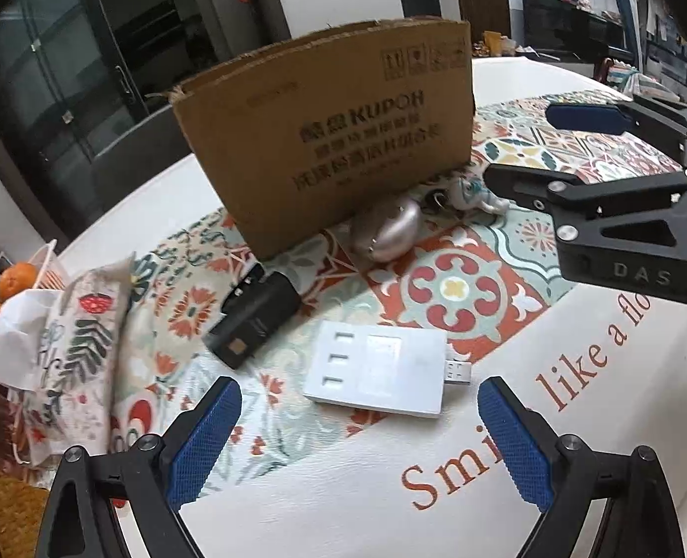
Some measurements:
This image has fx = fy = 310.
Q1. What's the range from the camera to the spot at pixel (527, 183) in meters?
A1. 0.107 m

Q2. For this image, determine the depth of the spot at pixel (339, 418). (Unit: meters)
A2. 0.157 m

Q3. Estimate how far from the lens the spot at pixel (137, 399) is. (Unit: meters)
A3. 0.194 m

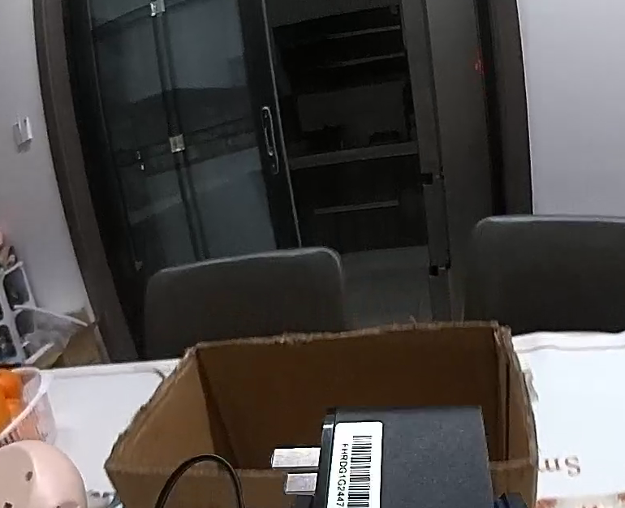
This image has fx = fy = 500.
Q4. What's the range from the camera to the spot at pixel (441, 119) in meters?
A4. 1.541 m

Q5. For this image, determine the depth of the spot at pixel (231, 246). (Unit: meters)
A5. 1.725 m

Q6. Estimate how far from the lens the spot at pixel (338, 389) is. (Unit: meters)
A6. 0.354 m

